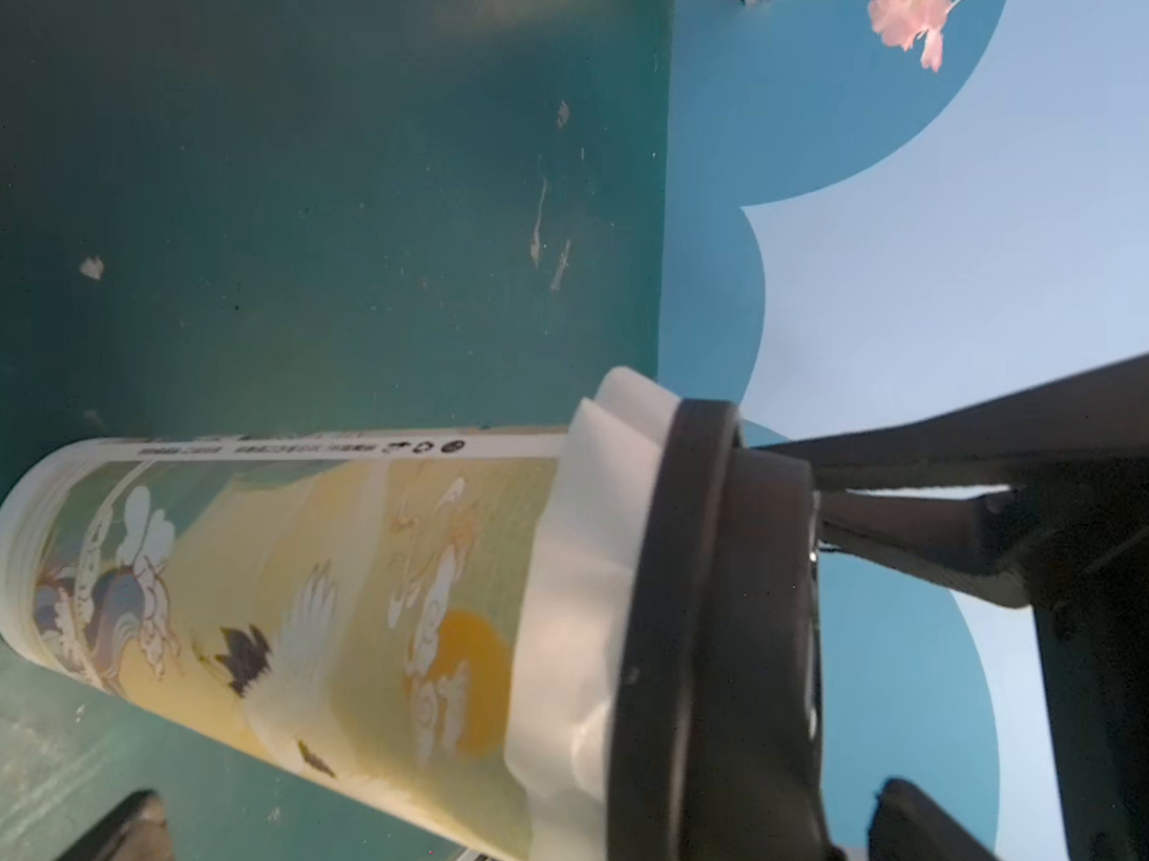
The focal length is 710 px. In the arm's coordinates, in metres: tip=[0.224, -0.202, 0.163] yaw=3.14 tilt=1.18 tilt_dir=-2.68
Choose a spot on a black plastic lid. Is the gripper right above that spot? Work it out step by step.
Black plastic lid: pixel (684, 671)
Where the gripper would land: (382, 728)
Error right in the image ≈ 0.002 m
Error up in the image ≈ 0.016 m
Image right, in the arm's axes = (cos(yaw), sin(yaw)) = (cos(3.14), sin(3.14)) = (-1.000, 0.002)
Image up, in the arm's axes = (-sin(yaw), cos(yaw)) = (-0.002, -1.000)
Move = error right × image right + error up × image up = 0.002 × (-1.000, 0.002) + 0.016 × (-0.002, -1.000) = (-0.002, -0.016) m
Target = tip + move = (0.224, -0.202) + (-0.002, -0.016) = (0.222, -0.218) m
Length of the move = √((-0.002)² + (-0.016)²) = 0.016 m
Lined up (within 0.02 m)? 0.016 < 0.02, so yes
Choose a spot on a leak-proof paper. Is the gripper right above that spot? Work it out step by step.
Leak-proof paper: pixel (579, 587)
Where the gripper would land: (382, 728)
Error right in the image ≈ 0.004 m
Error up in the image ≈ 0.023 m
Image right, in the arm's axes = (cos(yaw), sin(yaw)) = (cos(3.14), sin(3.14)) = (-1.000, 0.002)
Image up, in the arm's axes = (-sin(yaw), cos(yaw)) = (-0.002, -1.000)
Move = error right × image right + error up × image up = 0.004 × (-1.000, 0.002) + 0.023 × (-0.002, -1.000) = (-0.004, -0.023) m
Target = tip + move = (0.224, -0.202) + (-0.004, -0.023) = (0.220, -0.225) m
Length of the move = √((-0.004)² + (-0.023)²) = 0.023 m
Lined up (within 0.02 m)? 0.023 ≥ 0.02, so no
